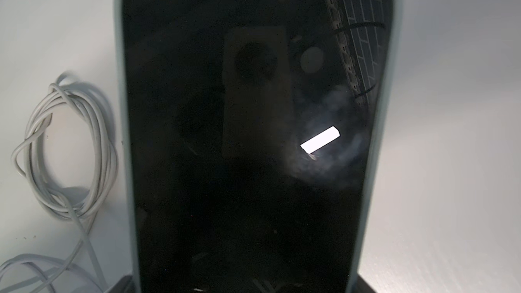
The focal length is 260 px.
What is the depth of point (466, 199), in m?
0.157
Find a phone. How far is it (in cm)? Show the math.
Position in the image: (224, 167)
Opposite edges: (125, 153), (376, 153)
Size in the image = 376 - 125 = 251 px
Physical size ≈ 7.0 cm
Distance from the camera = focal length × physical size / size in the image = 260 × 7.0 / 251 = 7.3 cm
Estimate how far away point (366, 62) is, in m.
0.066
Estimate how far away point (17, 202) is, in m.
0.315
